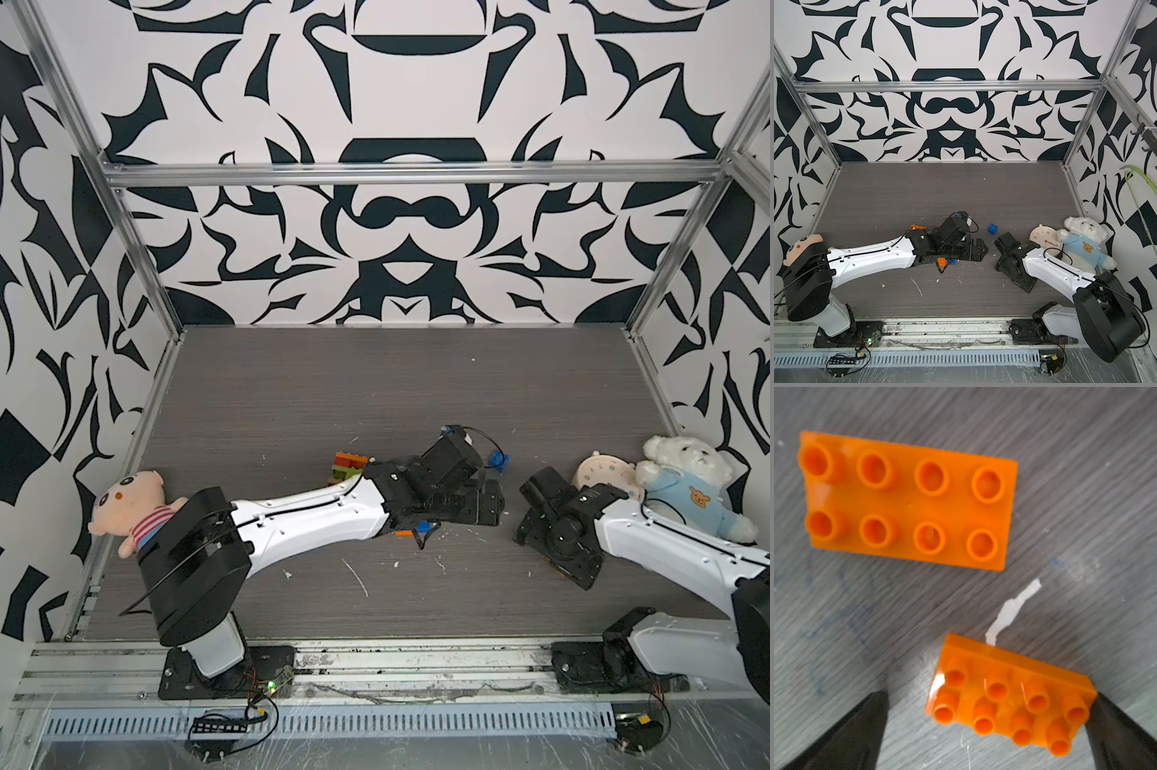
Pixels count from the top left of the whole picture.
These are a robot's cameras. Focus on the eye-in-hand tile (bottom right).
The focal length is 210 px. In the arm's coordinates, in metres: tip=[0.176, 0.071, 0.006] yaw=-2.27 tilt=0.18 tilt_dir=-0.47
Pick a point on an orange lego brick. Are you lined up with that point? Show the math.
Orange lego brick: pixel (1012, 699)
Going straight down, the gripper lands at: (993, 701)
Error right in the picture ≈ 0.007 m
Error up in the picture ≈ 0.010 m
Picture right, in the arm's axes = (cos(yaw), sin(yaw)) = (cos(-2.27), sin(-2.27)) = (-0.644, -0.765)
Picture up, in the arm's axes = (-sin(yaw), cos(yaw)) = (0.765, -0.644)
Move = error right × picture right + error up × picture up = 0.007 × (-0.644, -0.765) + 0.010 × (0.765, -0.644) = (0.003, -0.012) m
Goal = tip + move = (0.176, 0.071) + (0.003, -0.012) = (0.179, 0.059) m
Length of the move = √(0.003² + (-0.012)²) = 0.012 m
Lined up (within 0.02 m)? 0.012 < 0.02, so yes
